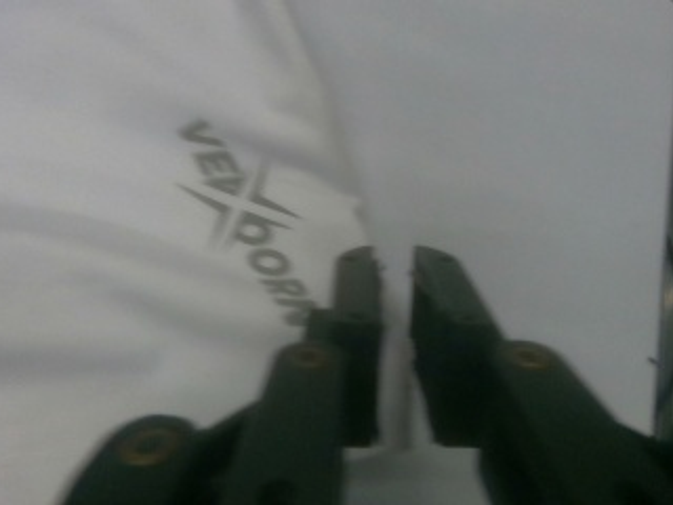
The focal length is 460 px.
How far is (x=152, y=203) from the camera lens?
0.344 feet

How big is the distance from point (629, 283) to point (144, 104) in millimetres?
144

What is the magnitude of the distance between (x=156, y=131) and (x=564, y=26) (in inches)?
5.28

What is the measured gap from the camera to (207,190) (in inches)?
4.21

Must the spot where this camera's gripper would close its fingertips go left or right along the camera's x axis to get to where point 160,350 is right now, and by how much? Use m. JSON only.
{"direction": "left", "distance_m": 0.049}

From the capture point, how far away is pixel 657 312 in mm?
133

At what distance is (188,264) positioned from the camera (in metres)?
0.101

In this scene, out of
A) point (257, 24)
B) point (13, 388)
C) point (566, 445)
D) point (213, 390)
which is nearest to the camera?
point (566, 445)

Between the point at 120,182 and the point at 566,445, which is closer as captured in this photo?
the point at 566,445

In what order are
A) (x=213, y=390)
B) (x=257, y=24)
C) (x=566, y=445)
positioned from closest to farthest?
(x=566, y=445), (x=213, y=390), (x=257, y=24)

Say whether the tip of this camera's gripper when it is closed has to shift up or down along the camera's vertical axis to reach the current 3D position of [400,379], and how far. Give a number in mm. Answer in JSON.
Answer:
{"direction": "down", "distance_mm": 22}

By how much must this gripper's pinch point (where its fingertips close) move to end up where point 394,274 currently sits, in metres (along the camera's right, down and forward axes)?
(0.002, -0.001, 0.001)

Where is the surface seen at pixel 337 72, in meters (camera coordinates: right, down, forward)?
(0.000, -0.056, 0.142)

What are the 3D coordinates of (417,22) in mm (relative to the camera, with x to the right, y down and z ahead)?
(26, -75, 147)

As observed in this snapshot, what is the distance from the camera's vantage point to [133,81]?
0.115 meters

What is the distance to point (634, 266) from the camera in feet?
0.443

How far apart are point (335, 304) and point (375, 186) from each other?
0.063 meters

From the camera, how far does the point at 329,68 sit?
0.142 meters

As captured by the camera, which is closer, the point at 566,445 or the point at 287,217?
the point at 566,445

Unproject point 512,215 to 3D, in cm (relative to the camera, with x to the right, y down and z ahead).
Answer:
(5.3, -1.1, 13.5)

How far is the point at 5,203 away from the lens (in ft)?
0.405

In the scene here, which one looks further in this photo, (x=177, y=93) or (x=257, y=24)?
(x=257, y=24)

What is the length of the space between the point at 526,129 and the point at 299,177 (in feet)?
0.256

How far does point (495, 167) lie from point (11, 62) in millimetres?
144

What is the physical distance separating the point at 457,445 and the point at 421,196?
0.249ft

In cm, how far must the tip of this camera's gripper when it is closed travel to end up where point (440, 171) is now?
4.4

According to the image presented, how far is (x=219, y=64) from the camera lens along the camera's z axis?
126 mm
